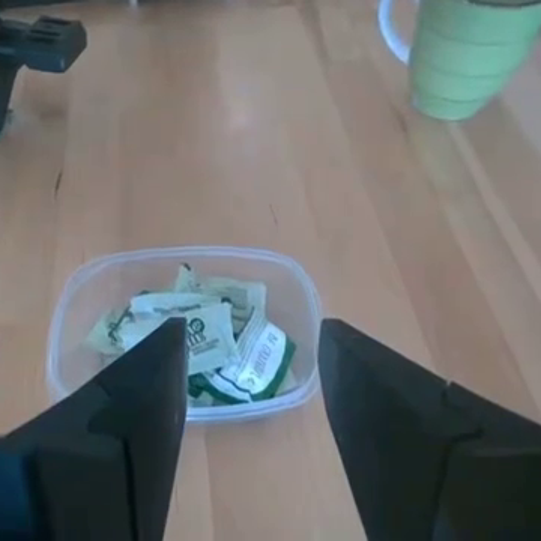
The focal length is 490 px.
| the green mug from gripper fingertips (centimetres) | 33.6 |
